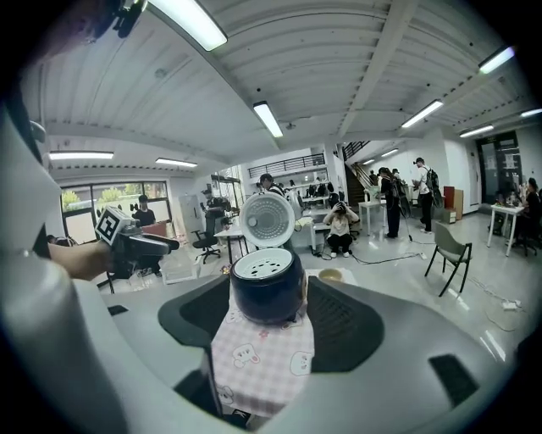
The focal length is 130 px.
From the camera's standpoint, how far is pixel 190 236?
3.948 m

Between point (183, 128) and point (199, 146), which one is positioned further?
point (199, 146)

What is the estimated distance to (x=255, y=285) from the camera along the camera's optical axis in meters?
0.352

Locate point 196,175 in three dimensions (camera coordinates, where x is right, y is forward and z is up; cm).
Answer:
(-298.2, 474.5, 164.0)

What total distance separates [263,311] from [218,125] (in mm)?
3042

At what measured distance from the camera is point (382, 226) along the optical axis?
9.513 feet

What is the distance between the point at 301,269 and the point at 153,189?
5.115 meters

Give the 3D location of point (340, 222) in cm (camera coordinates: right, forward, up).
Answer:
(122.9, 205.6, -13.4)

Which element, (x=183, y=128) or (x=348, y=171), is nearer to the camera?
(x=183, y=128)

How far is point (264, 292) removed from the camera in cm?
34.8

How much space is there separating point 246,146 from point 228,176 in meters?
1.576

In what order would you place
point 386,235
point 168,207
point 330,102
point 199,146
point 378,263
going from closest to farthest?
1. point 378,263
2. point 330,102
3. point 386,235
4. point 199,146
5. point 168,207

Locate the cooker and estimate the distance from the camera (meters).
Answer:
[268, 286], 0.348 meters

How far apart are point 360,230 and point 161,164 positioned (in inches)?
243.91

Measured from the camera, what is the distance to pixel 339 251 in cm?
226.9

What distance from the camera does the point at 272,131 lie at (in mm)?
2295

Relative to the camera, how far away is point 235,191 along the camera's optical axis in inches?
183.69

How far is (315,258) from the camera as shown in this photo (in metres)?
2.235
